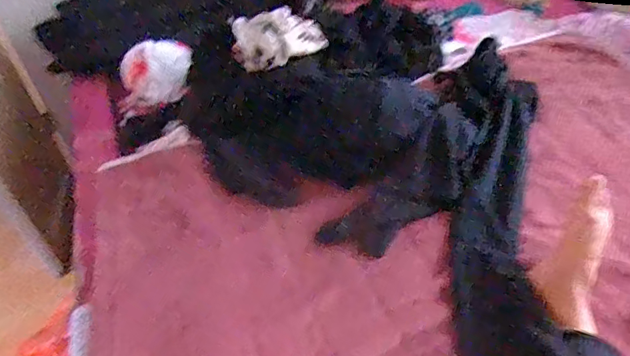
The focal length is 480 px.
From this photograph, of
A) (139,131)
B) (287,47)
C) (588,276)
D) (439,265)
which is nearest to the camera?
(588,276)

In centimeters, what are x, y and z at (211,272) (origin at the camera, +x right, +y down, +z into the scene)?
(-17.0, 15.4, 78.1)

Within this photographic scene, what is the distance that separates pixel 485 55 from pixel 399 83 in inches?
8.33

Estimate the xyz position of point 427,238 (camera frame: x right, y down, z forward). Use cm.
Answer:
(19.0, 10.2, 81.4)

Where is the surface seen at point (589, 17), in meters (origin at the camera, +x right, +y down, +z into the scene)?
(0.744, -0.435, 1.301)

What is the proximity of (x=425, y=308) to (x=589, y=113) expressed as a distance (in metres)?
0.624

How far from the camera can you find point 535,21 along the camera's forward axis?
1336 mm

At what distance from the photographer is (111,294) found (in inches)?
29.90

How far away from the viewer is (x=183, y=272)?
0.773 metres

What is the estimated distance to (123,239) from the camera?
837 mm

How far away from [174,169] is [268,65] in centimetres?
29.7

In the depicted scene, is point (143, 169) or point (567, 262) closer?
point (567, 262)

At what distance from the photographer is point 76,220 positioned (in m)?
0.968

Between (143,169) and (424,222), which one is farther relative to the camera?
(143,169)

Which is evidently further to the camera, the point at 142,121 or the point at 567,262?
the point at 142,121

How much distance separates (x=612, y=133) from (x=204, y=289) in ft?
2.814

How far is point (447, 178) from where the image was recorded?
35.12 inches

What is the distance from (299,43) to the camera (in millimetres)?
1005

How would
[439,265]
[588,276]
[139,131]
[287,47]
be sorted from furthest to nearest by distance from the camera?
1. [139,131]
2. [287,47]
3. [439,265]
4. [588,276]

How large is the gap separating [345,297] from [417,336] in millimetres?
127

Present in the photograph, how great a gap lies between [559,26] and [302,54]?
0.749 metres

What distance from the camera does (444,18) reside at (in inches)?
54.18

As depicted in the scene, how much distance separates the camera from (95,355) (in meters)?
0.697
